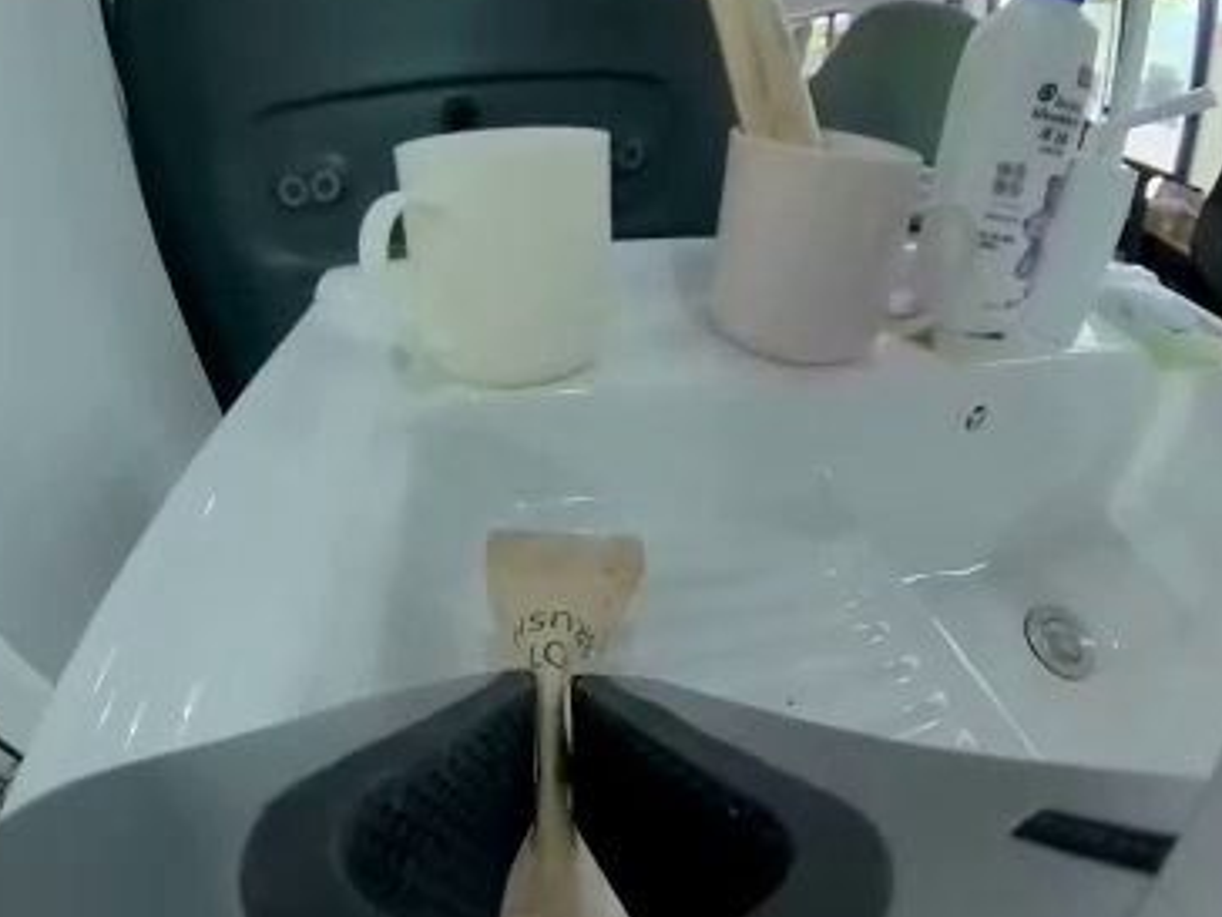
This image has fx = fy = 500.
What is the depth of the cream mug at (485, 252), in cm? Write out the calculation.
True size: about 9.6 cm
Opposite edges: (485, 132), (485, 387)
Apparent size = 387 - 132 = 255 px
Depth = focal length * true size / apparent size = 500 * 9.6 / 255 = 18.8 cm
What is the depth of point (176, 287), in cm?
35.0
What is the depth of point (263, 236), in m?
0.342
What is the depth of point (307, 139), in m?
0.313
